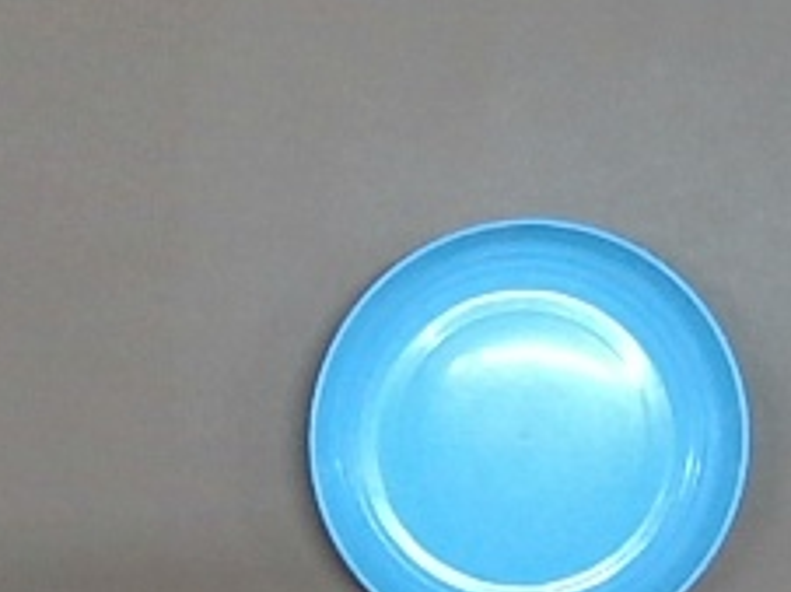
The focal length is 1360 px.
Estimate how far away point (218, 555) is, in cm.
63.8
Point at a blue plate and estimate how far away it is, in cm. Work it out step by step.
Pixel: (530, 422)
Endpoints: (309, 439), (747, 439)
Size in the image = 747 − 309 = 438 px
Physical size ≈ 19.8 cm
Distance = focal length × physical size ÷ size in the image = 1360 × 19.8 ÷ 438 = 61.5 cm
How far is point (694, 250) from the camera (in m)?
0.627
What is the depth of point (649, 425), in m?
0.629
